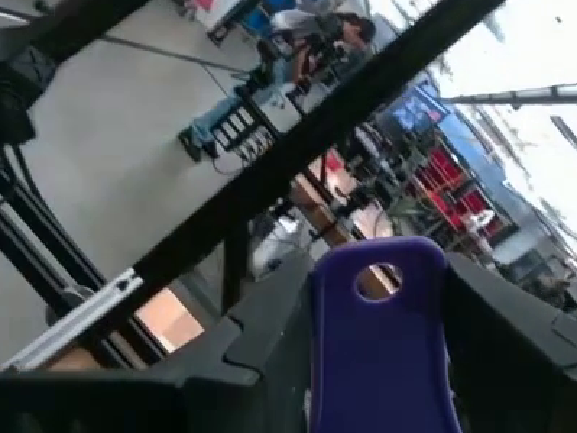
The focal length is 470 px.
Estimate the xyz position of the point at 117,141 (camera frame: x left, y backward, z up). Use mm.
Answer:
(906, -2596, 404)

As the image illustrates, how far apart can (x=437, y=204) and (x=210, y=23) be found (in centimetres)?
300.6

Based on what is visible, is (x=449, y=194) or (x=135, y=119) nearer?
(x=135, y=119)

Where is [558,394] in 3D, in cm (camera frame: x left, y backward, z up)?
(-3.5, -5.8, -2.3)

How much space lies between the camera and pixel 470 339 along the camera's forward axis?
8.5 cm

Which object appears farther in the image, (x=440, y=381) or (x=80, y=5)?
(x=80, y=5)

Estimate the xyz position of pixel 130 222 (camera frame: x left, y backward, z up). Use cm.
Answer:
(70.9, -220.6, -2.5)

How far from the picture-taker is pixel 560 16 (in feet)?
8.672

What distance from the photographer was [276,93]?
178.8 cm

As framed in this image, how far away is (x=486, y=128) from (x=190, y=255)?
11.467ft

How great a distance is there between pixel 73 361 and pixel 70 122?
83.31 inches

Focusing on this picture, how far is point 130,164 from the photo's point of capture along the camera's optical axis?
2528 millimetres

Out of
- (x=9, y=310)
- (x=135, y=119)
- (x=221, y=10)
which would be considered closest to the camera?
(x=9, y=310)

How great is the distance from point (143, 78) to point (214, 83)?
1.466m

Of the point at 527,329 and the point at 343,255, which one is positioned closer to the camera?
the point at 527,329

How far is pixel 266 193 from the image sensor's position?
18.42 inches

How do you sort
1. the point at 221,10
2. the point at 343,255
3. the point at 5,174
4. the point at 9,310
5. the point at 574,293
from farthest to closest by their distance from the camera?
1. the point at 221,10
2. the point at 574,293
3. the point at 9,310
4. the point at 5,174
5. the point at 343,255

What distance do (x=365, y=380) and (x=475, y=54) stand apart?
378.3 centimetres

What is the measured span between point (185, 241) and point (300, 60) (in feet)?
4.476

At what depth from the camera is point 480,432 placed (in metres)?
0.082

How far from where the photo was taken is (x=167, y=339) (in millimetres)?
622

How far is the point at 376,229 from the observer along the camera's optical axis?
75.89 inches

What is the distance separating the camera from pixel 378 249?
0.094m
